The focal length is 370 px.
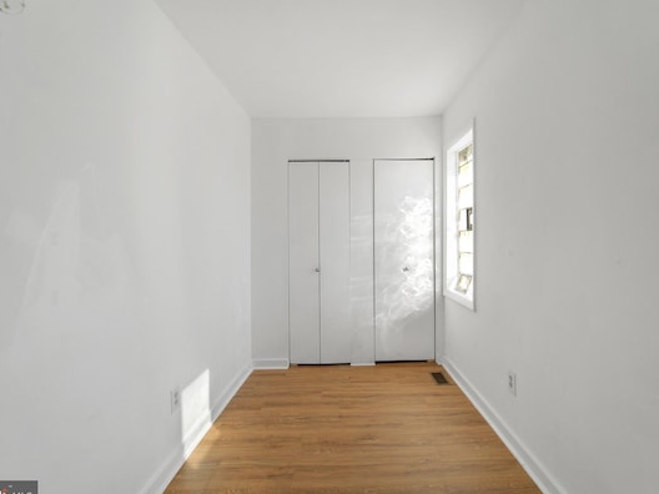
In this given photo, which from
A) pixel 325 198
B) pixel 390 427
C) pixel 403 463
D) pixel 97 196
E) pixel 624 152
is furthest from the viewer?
pixel 325 198

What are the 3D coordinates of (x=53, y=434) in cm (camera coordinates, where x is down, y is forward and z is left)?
(62, 130, 91)

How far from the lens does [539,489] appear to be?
1.80 metres

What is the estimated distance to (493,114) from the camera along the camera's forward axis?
94.5 inches

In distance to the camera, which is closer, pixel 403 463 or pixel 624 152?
pixel 624 152

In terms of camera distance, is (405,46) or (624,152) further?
(405,46)

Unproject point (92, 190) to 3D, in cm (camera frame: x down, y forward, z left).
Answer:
(-22, 150, 92)

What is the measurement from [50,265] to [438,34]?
7.50 feet

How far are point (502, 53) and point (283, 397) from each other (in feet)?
9.66

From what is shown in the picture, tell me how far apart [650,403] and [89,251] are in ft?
6.67

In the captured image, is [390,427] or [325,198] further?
[325,198]

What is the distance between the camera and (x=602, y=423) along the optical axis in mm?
1369

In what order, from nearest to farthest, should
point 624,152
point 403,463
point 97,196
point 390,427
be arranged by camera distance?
point 624,152, point 97,196, point 403,463, point 390,427

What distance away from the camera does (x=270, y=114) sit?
369 cm

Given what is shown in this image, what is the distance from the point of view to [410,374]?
3.45 m

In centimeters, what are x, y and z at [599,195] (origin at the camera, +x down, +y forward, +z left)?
(-20, 137, -105)

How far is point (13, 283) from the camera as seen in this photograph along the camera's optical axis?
3.81 feet

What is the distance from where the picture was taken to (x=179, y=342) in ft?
7.23

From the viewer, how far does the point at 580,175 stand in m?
1.49

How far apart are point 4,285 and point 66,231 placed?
288 millimetres

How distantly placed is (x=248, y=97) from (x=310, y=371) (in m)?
2.60

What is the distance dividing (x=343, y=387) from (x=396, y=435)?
900 millimetres

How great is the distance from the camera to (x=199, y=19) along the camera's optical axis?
2121mm
